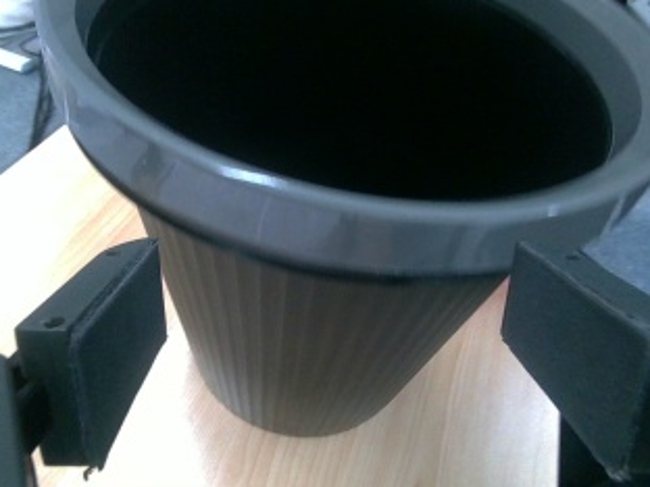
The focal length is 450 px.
Operator: I want to know how far the ribbed bin wall at [321, 340] is from the camera.
Robot: Relative to the camera, the ribbed bin wall at [321, 340] sits at a depth of 18.9 cm.
Operator: Is the separation between the point at [42, 100] and the camera under 300 cm? Reply YES or NO.
Robot: YES.
Operator: Which sits in front relative to the camera, the point at [223, 207] or the point at [217, 121]?
Robot: Of the point at [223, 207] and the point at [217, 121], the lower depth value goes to the point at [223, 207].
Operator: Next, the distance between the ribbed bin wall at [321, 340] and the point at [615, 44].
Robot: As the crow flies, the ribbed bin wall at [321, 340] to the point at [615, 44] is 18.7 cm.
Operator: What's the camera's distance to the point at [334, 265]?
Robot: From the viewpoint of this photo, the point at [334, 265] is 13.6 cm away.
Operator: what is distance of the point at [615, 44] to the camera
Robot: The z-distance from the camera to the point at [615, 44] is 21.2 cm.
